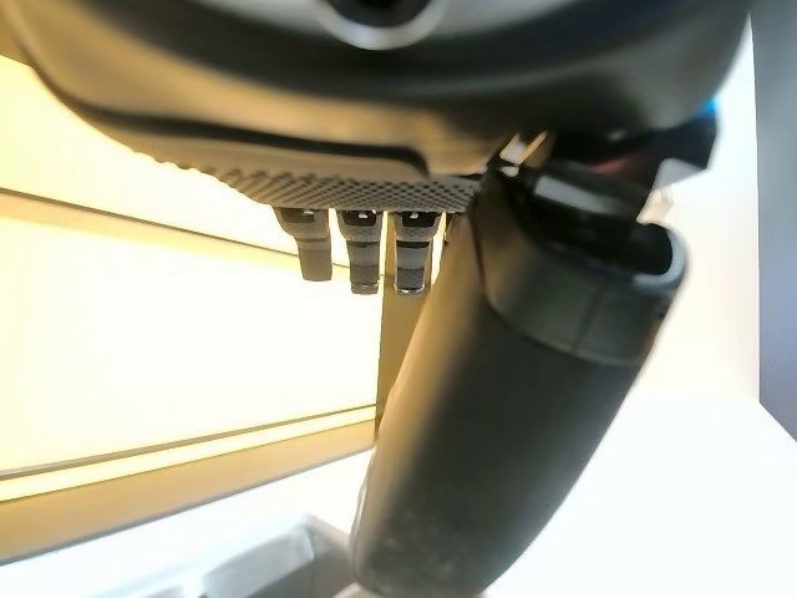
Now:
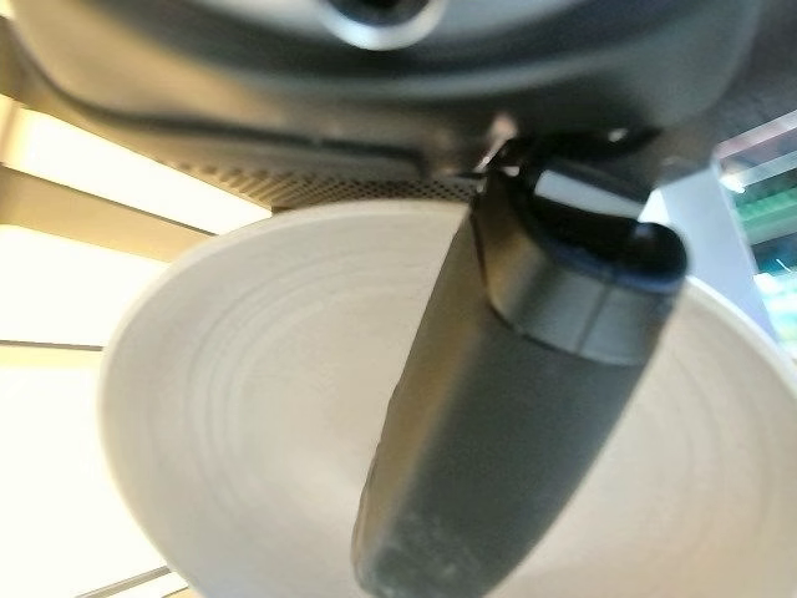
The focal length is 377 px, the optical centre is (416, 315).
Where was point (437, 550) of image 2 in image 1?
moved
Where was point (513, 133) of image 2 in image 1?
on the gripper
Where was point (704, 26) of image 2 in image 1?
on the gripper
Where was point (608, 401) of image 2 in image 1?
on the gripper
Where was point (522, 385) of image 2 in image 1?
on the gripper
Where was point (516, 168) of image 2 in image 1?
on the gripper
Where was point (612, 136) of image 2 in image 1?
on the gripper
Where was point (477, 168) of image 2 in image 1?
on the gripper
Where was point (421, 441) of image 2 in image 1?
moved
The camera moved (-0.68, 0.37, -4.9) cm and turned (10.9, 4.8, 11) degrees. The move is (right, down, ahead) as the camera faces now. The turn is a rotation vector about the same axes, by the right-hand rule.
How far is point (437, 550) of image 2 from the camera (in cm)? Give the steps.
Match in image 1: it moved, so can't triangulate
Estimated depth ≈ 7.9 cm
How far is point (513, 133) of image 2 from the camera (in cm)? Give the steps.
Match in image 1: it moves with the camera, so can't triangulate
Estimated depth ≈ 5.2 cm
